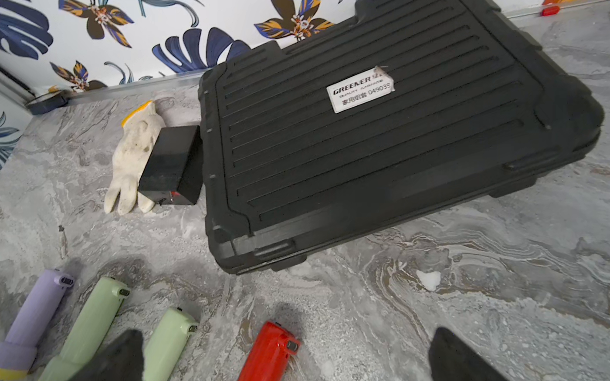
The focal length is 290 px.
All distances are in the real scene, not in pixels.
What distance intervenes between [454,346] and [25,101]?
0.949m

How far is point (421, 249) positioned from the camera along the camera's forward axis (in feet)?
1.013

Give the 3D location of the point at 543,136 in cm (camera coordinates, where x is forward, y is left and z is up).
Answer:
(24.8, -19.3, 4.2)

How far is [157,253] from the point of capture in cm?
39.0

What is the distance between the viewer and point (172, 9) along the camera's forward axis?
18.51 inches

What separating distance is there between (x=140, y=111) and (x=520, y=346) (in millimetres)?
598

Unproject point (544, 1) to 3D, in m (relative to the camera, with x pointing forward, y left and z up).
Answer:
(0.414, -0.329, 0.244)

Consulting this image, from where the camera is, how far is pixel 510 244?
0.290m

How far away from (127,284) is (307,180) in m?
0.285

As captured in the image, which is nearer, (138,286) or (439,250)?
(439,250)

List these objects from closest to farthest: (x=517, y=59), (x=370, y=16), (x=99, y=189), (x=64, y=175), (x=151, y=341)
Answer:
(x=517, y=59)
(x=151, y=341)
(x=370, y=16)
(x=99, y=189)
(x=64, y=175)

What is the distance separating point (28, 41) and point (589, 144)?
88.8 centimetres

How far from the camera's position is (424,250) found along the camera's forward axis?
0.307m

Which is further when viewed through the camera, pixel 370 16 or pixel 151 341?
pixel 370 16

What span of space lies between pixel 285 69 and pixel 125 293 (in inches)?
13.15

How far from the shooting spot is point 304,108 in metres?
0.329

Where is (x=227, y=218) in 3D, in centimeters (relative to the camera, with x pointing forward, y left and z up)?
(29.1, 7.9, -2.6)

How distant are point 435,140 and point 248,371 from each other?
259mm

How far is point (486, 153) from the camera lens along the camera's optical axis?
255 millimetres

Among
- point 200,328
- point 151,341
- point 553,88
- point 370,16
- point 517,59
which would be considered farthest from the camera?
point 370,16

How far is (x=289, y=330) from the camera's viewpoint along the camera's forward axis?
1.009ft

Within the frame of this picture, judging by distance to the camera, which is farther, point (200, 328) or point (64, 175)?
point (64, 175)

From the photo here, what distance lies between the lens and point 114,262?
0.402m
